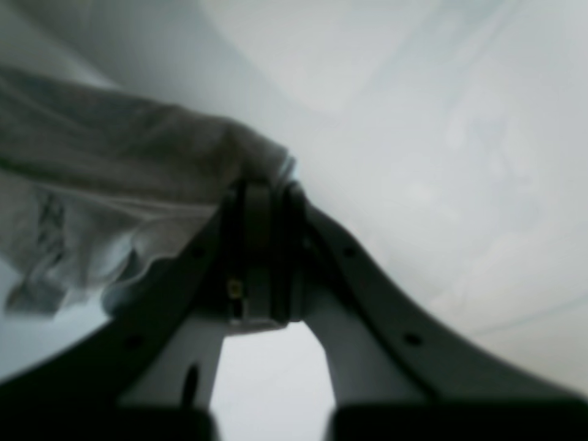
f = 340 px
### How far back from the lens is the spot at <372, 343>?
~2.5 inches

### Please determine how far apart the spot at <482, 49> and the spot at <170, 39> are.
~18.6 inches

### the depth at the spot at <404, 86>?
~18.3 inches

